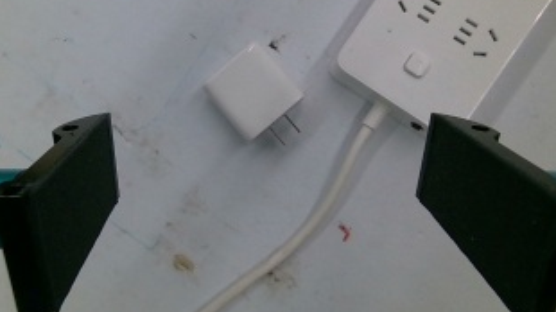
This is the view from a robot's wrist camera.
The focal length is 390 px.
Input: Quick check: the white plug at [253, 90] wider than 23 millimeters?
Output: yep
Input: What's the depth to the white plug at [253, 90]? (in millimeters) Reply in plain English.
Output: The distance between the lens and the white plug at [253, 90] is 245 millimeters.
